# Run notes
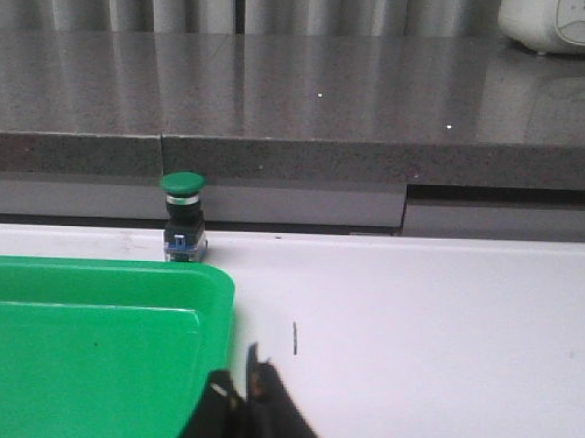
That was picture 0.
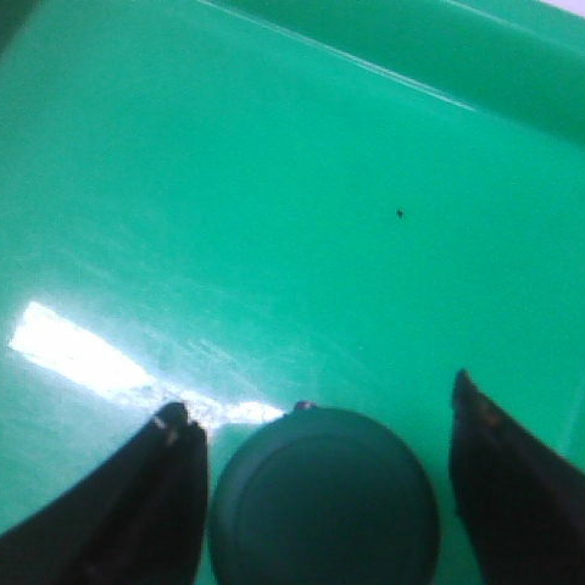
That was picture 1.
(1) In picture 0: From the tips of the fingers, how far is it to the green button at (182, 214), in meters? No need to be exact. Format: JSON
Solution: {"result_m": 0.37}
